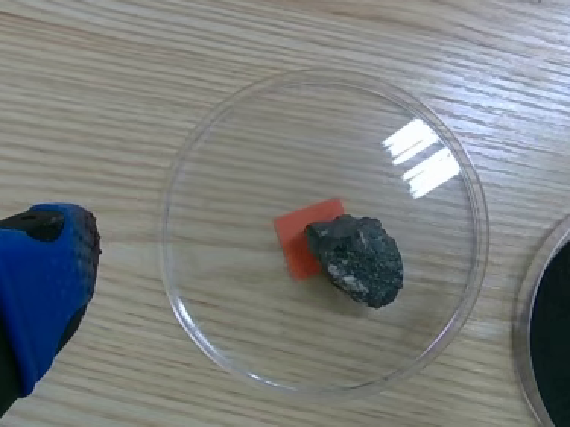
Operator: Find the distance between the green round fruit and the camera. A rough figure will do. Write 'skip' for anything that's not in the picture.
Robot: skip
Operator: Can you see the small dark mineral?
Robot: yes
